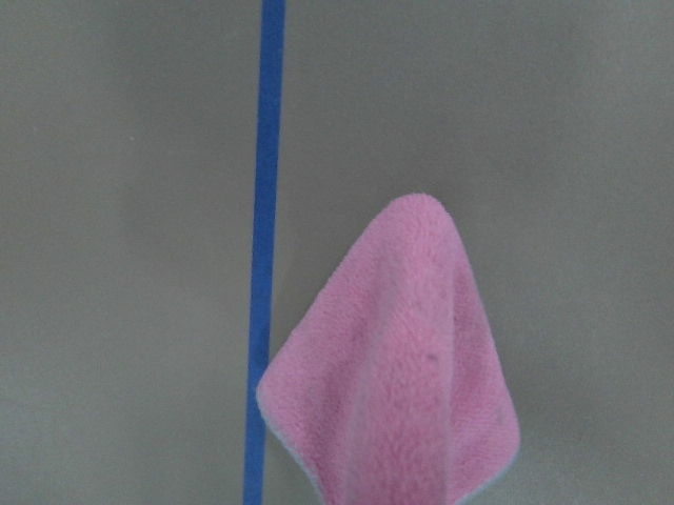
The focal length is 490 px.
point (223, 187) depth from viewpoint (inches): 8.7
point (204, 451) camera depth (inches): 9.8
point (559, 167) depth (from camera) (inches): 7.9
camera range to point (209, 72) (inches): 8.3
